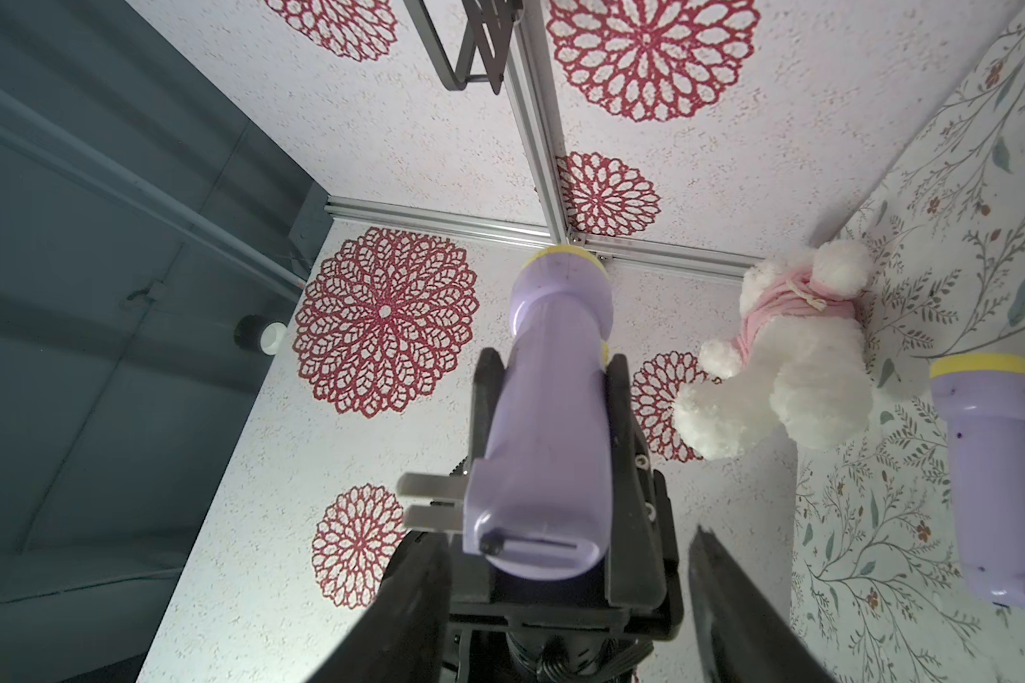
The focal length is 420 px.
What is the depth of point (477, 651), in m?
0.219
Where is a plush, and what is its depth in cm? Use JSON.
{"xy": [790, 371], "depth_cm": 36.4}
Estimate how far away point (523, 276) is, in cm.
17.2
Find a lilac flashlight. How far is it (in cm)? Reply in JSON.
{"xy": [983, 387], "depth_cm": 23.3}
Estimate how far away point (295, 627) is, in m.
0.664
